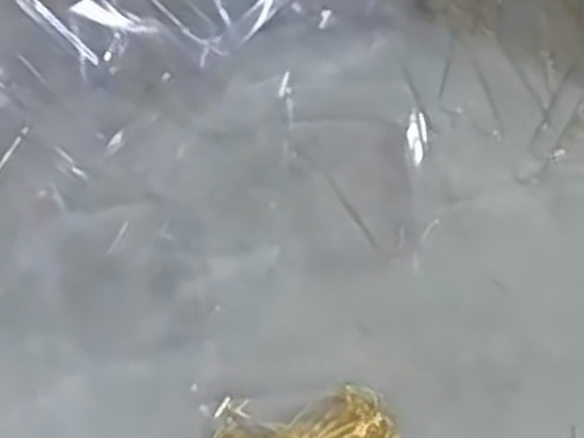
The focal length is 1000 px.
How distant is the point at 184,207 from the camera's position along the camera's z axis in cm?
42.4

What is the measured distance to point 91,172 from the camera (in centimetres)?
43.1

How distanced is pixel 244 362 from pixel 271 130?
111mm

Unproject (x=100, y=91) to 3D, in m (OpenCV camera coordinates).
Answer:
(-0.087, -0.057, 0.451)

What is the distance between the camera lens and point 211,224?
1.377 ft

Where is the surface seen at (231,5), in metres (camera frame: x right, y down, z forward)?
(-0.029, -0.101, 0.480)

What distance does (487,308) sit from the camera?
1.335 ft

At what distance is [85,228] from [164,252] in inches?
1.40

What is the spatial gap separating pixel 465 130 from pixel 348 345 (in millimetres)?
122

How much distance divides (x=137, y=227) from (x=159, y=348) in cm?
5.5

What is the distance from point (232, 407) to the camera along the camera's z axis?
381 mm

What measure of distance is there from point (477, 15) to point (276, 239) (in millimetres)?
162

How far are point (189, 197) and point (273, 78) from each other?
0.074 meters

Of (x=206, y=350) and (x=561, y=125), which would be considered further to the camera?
(x=561, y=125)

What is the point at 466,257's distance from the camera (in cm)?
41.9

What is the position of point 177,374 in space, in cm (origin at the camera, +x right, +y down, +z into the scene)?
(-4.4, 6.0, 38.7)

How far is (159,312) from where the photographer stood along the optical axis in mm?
399

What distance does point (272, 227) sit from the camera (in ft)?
1.385

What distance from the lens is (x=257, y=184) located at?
43.2 centimetres
